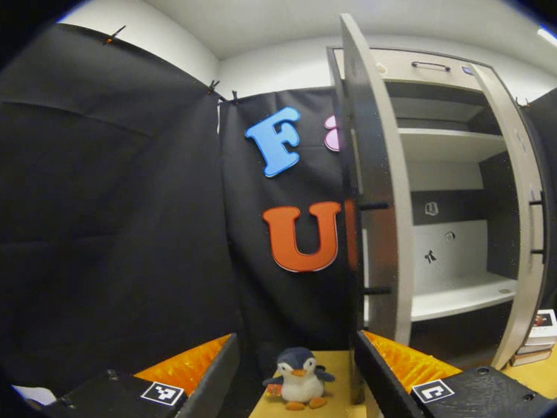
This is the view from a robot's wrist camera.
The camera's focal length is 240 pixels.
Question: Guess how far the spot at (415,143) is from the lens. Answer in millimeters. Reply in plain English.
Answer: I'd estimate 495 mm.

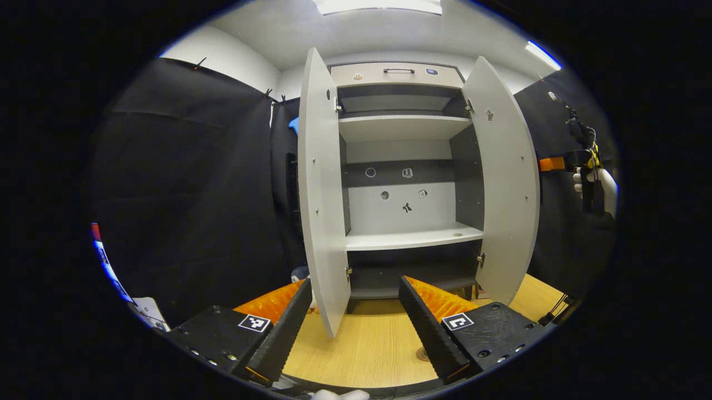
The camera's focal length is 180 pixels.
Question: Guess how far the spot at (243,117) is from the lens. Answer in millimeters. Reply in plain English.
Answer: I'd estimate 760 mm.

